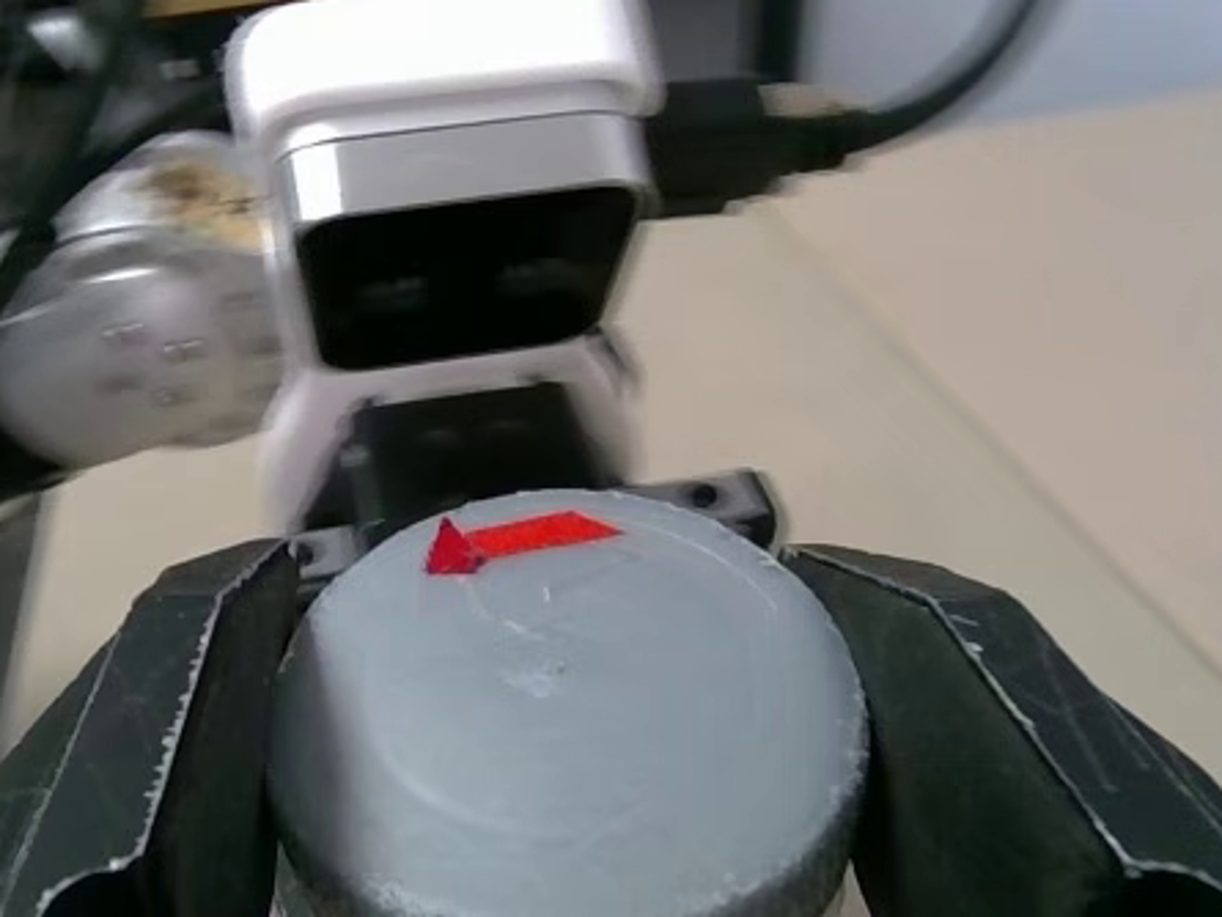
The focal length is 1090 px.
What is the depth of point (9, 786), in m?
0.064
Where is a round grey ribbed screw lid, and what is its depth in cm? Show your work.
Pixel: (567, 772)
Edges: (277, 735), (859, 786)
Size in the image = √((859 − 277)² + (786 − 735)²) = 584 px
True size ≈ 4.3 cm
Distance from the camera = focal length × true size / size in the image = 1090 × 4.3 / 584 = 8.0 cm
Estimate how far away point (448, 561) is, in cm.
9.7
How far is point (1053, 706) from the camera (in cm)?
6.6
